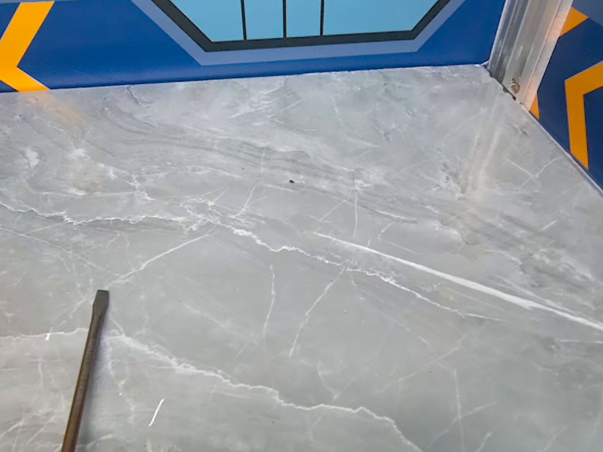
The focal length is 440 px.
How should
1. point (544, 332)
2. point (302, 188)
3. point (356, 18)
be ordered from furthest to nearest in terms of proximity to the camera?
point (356, 18) → point (302, 188) → point (544, 332)

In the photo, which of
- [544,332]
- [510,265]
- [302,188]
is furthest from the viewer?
[302,188]

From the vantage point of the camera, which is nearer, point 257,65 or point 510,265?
point 510,265

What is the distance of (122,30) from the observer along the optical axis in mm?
405

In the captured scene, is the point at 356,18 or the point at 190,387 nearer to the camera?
the point at 190,387

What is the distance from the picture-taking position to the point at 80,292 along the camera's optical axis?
0.743ft

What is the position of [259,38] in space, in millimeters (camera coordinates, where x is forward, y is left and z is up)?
(423, 38, 158)

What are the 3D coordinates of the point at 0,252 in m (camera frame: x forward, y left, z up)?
(0.248, 0.170, -0.015)

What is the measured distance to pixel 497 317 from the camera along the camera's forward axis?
0.219m

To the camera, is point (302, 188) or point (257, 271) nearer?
point (257, 271)

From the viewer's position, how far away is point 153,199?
28.3 centimetres

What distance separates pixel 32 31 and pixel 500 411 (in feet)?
1.462

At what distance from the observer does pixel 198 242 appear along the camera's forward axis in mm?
255

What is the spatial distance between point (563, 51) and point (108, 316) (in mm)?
411

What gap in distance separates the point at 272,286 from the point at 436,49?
12.90 inches

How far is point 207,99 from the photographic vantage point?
38.6 cm

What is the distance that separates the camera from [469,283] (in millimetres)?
235

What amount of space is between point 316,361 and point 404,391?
41 millimetres

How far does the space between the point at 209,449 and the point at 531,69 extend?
0.422 meters

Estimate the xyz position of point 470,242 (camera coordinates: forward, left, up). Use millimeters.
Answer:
(259, -100, -10)

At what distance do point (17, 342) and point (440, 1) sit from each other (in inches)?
16.62

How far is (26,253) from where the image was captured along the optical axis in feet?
0.810

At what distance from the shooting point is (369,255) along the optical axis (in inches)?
9.78
